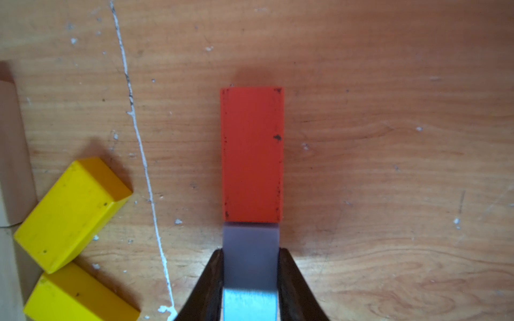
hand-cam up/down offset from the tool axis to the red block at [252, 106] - up: 70 mm
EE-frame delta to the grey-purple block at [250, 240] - left: 1 mm; up: 17 mm; back: 3 mm
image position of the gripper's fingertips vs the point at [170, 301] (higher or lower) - higher
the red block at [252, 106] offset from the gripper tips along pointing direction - 20 mm
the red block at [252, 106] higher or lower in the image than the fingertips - higher
